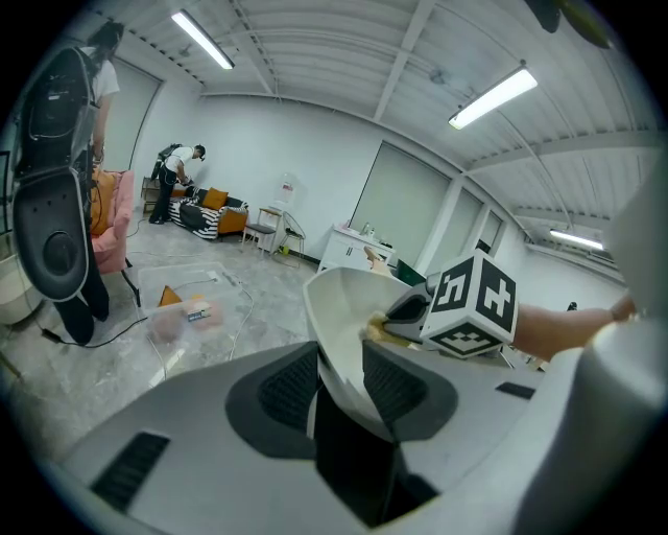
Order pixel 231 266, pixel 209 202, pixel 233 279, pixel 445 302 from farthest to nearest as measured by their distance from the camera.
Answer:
pixel 209 202
pixel 231 266
pixel 233 279
pixel 445 302

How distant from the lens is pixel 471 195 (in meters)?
2.516

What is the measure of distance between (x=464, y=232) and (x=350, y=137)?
2.913 metres

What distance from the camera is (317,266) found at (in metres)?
2.695

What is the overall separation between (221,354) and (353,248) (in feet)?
6.514

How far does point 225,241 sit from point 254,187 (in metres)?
1.083

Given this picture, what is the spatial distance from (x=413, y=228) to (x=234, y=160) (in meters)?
3.592

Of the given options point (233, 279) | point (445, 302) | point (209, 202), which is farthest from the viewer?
point (209, 202)

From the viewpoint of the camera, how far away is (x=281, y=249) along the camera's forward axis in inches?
105.75

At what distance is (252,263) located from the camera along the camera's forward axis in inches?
75.76

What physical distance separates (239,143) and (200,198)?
126.1 cm

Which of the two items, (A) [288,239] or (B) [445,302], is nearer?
(B) [445,302]

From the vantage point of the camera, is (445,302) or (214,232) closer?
(445,302)

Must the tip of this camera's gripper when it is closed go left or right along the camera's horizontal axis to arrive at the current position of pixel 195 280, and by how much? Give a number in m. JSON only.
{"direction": "left", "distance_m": 1.283}

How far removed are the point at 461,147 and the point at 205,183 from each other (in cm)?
471.3

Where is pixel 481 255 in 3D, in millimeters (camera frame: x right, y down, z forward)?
(129, -9, 112)

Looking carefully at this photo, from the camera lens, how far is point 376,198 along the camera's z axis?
2613mm

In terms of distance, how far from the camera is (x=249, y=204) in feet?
8.284

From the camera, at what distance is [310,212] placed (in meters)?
2.602

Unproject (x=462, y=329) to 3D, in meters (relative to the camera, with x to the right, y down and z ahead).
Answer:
(0.105, 0.053, 0.106)

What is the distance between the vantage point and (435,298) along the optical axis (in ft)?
0.504

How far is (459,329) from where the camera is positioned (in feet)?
0.352

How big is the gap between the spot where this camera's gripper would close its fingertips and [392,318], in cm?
18.3

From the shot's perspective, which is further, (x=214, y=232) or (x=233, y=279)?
(x=214, y=232)

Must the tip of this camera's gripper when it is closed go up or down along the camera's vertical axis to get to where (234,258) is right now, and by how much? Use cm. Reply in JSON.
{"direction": "up", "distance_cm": 15.1}

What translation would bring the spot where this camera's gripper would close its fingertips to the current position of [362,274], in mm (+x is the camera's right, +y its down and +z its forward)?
(39, -38, 179)

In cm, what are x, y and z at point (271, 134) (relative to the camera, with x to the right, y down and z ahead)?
(-115.3, -232.6, 218.1)
